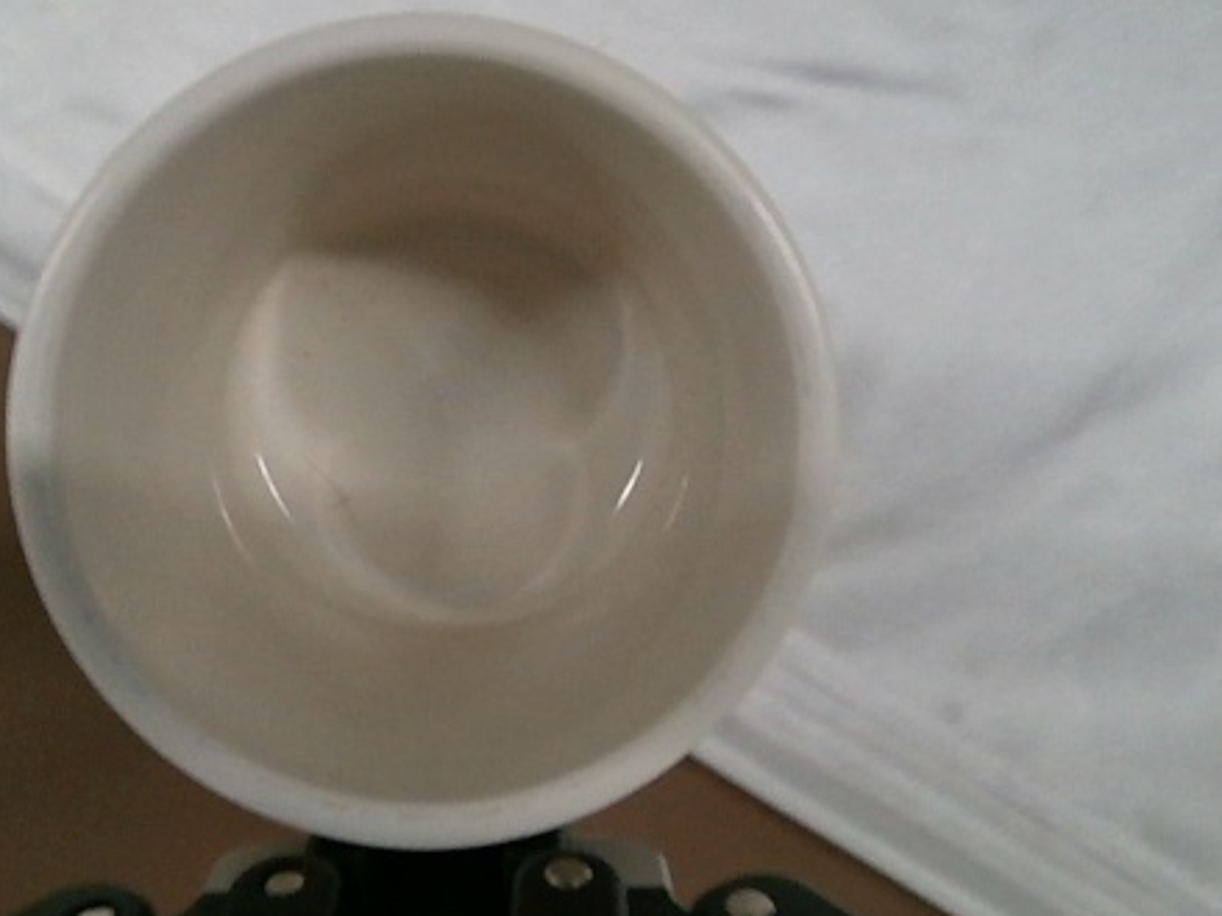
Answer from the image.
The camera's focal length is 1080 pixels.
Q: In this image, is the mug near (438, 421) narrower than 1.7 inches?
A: No
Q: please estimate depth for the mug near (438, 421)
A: About 0.194 meters
